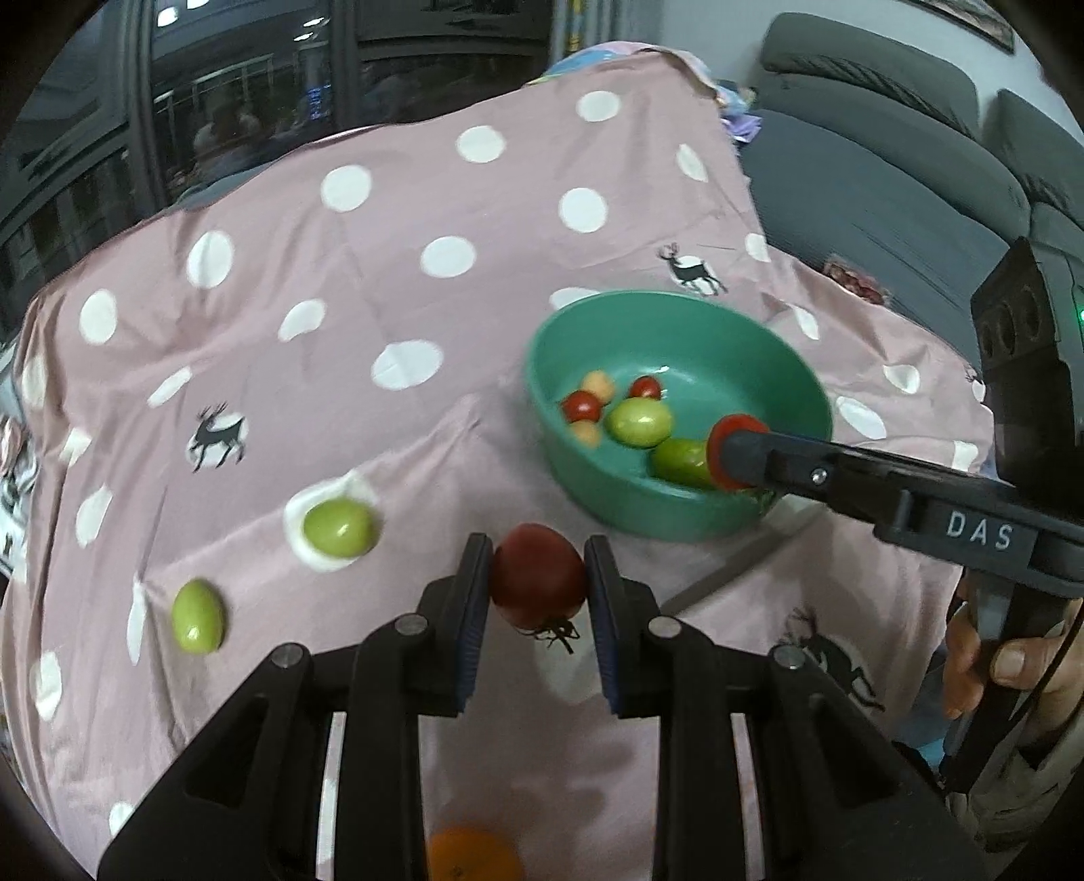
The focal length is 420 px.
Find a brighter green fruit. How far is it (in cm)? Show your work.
Pixel: (641, 423)
Edge pixels: (605, 423), (673, 423)
Span in the image = 673 - 605 = 68 px
Actual span ≈ 5.0 cm
Depth = focal length × actual span / span in the image = 420 × 5.0 / 68 = 30.9 cm
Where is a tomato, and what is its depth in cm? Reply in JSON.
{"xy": [536, 573], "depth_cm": 10.7}
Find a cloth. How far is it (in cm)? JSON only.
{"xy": [359, 329], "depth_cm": 40.6}
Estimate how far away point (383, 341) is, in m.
0.392
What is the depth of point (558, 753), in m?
0.164
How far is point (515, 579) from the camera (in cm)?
10.7
